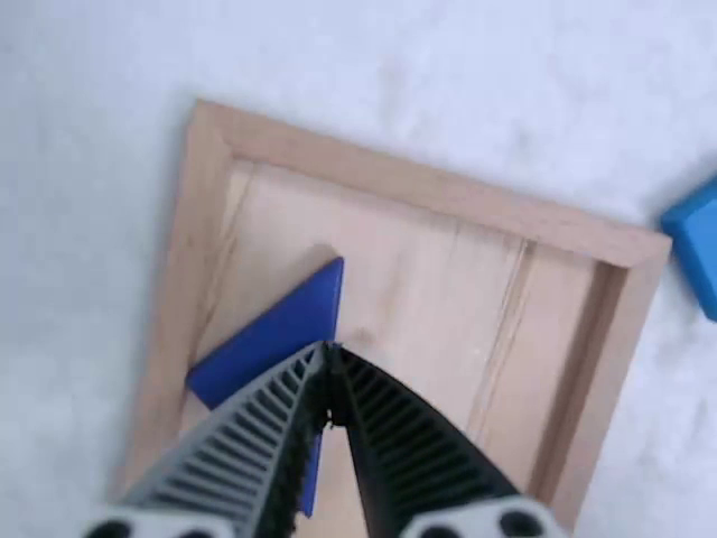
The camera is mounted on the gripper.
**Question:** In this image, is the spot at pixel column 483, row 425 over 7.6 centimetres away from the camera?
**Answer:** Yes

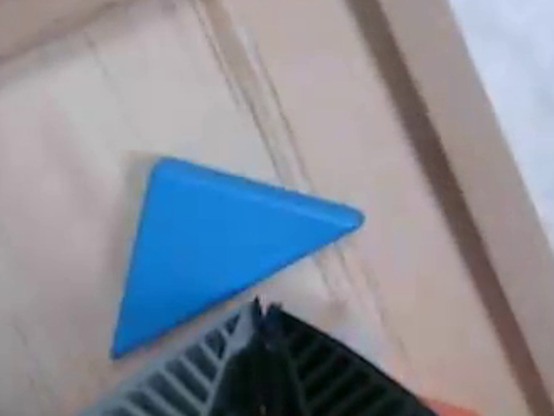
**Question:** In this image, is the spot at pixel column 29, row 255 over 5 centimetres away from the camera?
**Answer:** Yes

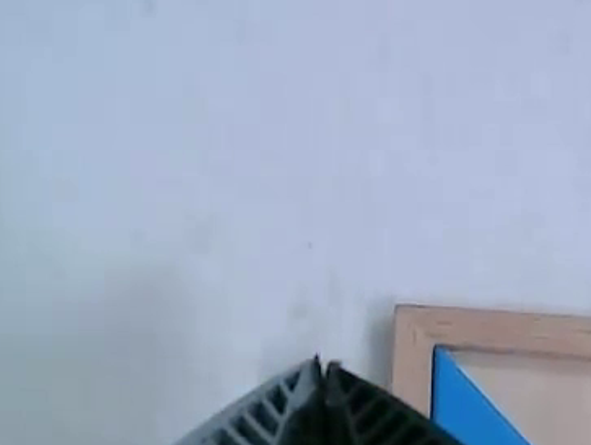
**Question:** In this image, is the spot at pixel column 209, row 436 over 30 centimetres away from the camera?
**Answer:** No

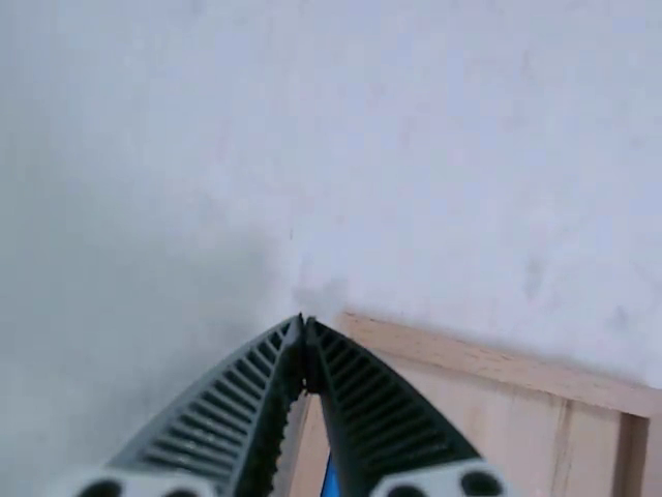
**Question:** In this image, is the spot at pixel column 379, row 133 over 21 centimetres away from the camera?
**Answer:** No

